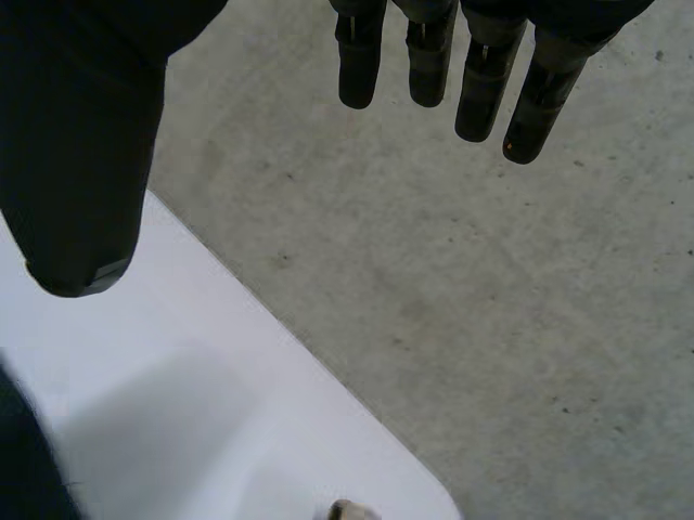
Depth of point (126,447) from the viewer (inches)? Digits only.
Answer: 11.8
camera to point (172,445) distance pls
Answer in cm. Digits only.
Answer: 33.2
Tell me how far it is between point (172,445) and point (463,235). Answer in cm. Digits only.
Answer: 42.6
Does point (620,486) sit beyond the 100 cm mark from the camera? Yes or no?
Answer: no
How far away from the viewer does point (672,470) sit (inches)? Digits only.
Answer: 22.9
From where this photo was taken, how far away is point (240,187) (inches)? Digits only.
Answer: 24.5
